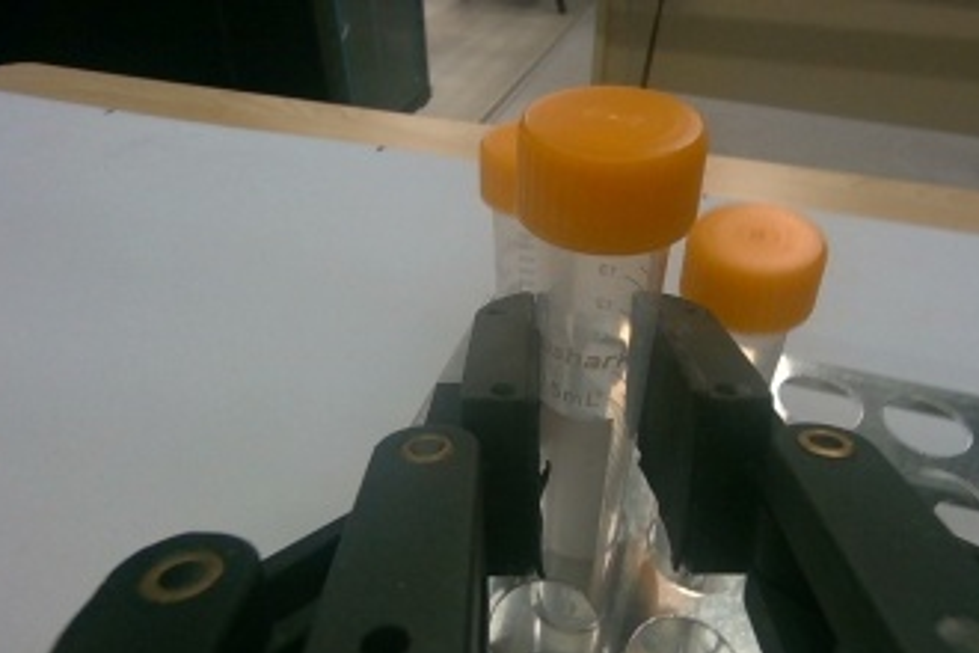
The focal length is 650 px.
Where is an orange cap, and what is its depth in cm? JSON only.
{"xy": [755, 262], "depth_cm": 9.3}
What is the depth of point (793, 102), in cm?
139.1
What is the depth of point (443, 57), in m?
2.588
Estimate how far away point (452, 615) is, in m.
0.051
